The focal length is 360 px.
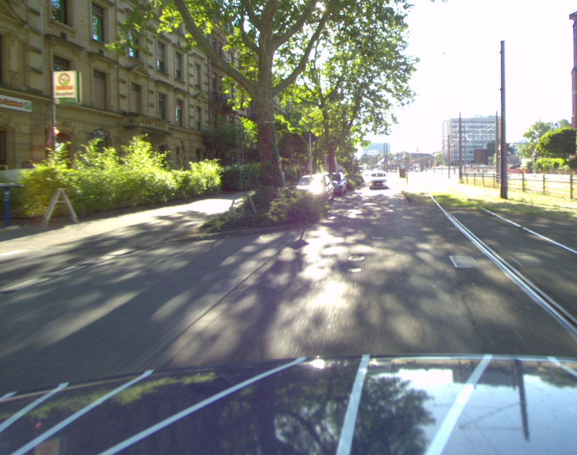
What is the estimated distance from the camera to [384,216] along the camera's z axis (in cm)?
869

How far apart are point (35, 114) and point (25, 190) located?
8.25 metres

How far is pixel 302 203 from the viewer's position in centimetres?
1197

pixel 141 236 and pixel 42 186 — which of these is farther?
pixel 42 186

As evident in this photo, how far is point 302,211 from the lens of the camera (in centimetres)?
1143

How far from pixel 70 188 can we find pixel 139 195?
10.5 ft

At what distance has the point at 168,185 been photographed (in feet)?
57.7

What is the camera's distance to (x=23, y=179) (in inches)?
506

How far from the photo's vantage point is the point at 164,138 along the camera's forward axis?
87.3 ft

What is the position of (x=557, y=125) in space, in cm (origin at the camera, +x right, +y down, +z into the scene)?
(4092, -1506, 4634)

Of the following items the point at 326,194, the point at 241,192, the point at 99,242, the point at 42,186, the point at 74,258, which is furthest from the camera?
the point at 241,192

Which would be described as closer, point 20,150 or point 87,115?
point 20,150

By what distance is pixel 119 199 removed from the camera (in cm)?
1513

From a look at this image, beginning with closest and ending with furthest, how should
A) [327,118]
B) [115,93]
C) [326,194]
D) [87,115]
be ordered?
[326,194] → [87,115] → [115,93] → [327,118]

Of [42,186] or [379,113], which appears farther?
[379,113]

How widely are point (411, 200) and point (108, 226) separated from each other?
9.47 metres

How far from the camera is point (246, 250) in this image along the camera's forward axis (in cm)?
813

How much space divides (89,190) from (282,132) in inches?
977

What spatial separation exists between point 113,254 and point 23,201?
20.3 feet

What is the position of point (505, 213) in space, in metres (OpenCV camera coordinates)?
(5.17, -0.27, 7.79)

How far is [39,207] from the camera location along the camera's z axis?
1262 cm

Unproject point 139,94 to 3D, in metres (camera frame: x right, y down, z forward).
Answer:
(-9.54, -8.98, 25.66)

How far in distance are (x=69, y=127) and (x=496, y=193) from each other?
68.1 ft
